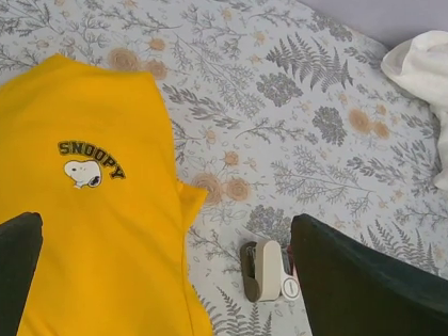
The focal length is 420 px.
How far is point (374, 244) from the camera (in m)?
0.54
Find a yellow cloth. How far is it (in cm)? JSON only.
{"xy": [88, 226], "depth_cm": 34.6}
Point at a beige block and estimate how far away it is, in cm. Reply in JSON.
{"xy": [268, 268], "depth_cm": 42.6}
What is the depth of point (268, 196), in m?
0.51
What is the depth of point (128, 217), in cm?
35.8
